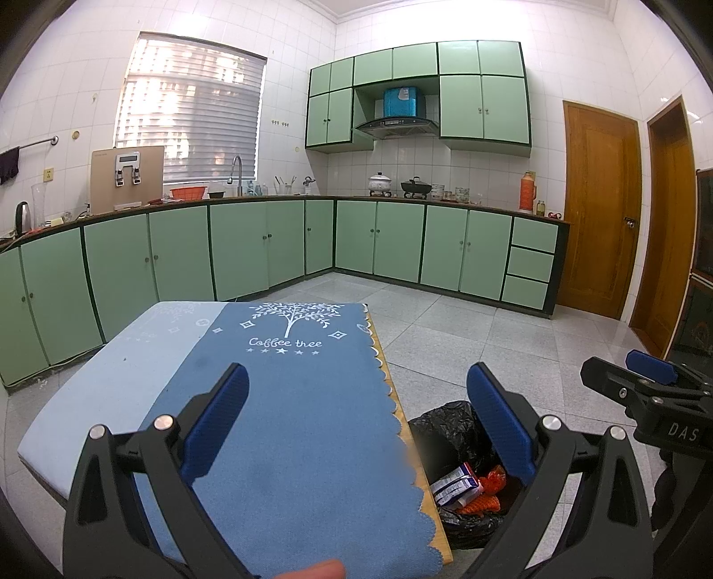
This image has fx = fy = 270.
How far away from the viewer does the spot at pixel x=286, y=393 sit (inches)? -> 13.5 in.
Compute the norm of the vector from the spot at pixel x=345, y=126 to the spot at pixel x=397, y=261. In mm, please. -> 1521 mm.
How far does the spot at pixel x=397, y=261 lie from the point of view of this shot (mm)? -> 2463 mm.
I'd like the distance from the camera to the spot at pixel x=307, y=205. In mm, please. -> 2341 mm.
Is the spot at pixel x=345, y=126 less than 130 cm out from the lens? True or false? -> False.
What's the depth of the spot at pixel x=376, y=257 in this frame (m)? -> 2.565 m.
